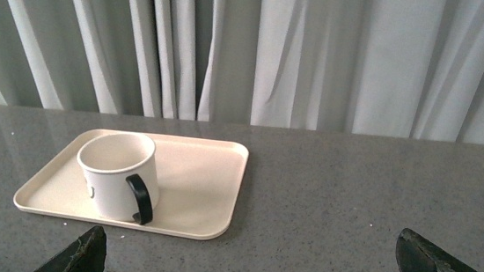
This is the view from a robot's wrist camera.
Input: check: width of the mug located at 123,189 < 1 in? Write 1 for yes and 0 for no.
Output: 0
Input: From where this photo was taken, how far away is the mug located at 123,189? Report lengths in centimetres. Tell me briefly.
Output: The estimated depth of the mug located at 123,189 from the camera is 42 cm.
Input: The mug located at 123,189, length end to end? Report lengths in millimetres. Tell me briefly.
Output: At full length, the mug located at 123,189 measures close to 115 mm.
